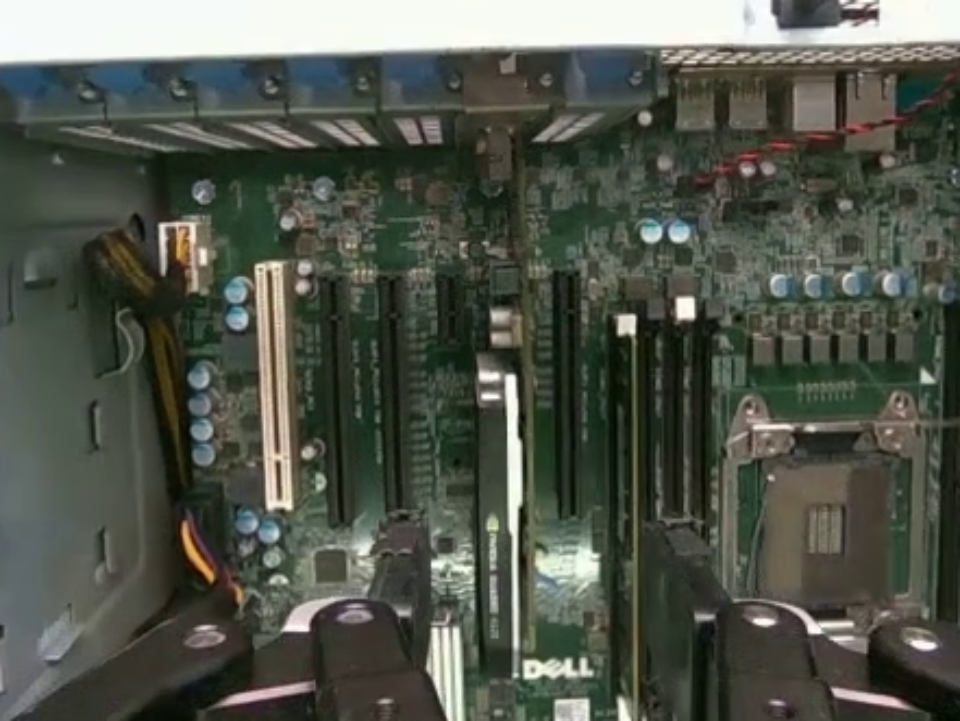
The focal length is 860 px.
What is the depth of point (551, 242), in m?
0.305
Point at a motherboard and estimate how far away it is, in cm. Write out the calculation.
Location: (453, 332)
Endpoints: (209, 494), (947, 381)
Apparent span = sqrt((947 - 209)^2 + (494 - 381)^2) = 747 px
Actual span: about 27.0 cm
Depth = focal length * actual span / apparent span = 860 * 27.0 / 747 = 31.1 cm
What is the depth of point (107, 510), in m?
0.254
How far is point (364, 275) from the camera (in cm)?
30.3
